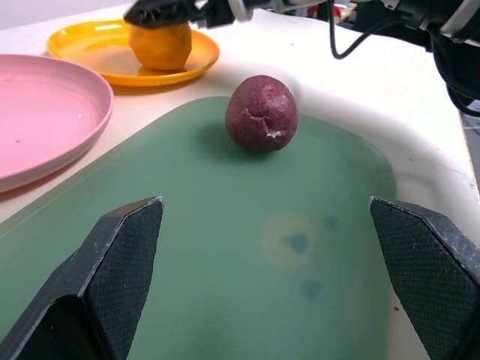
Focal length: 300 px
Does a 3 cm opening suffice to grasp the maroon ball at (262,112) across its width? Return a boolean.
false

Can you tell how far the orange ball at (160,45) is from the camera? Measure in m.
0.319 m

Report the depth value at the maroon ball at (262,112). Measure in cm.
21.8 cm

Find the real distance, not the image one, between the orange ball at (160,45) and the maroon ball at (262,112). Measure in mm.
174 mm

